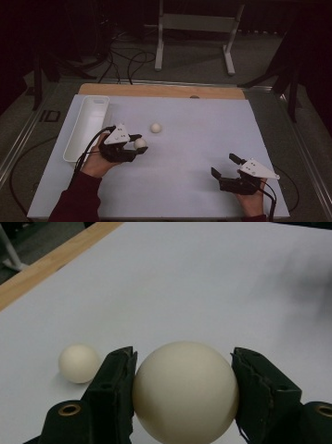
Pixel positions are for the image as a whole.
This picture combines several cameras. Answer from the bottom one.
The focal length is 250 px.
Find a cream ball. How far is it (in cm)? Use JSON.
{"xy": [185, 393], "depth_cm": 7.1}
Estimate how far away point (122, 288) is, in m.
0.363
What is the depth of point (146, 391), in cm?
7.7
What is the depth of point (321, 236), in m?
0.418
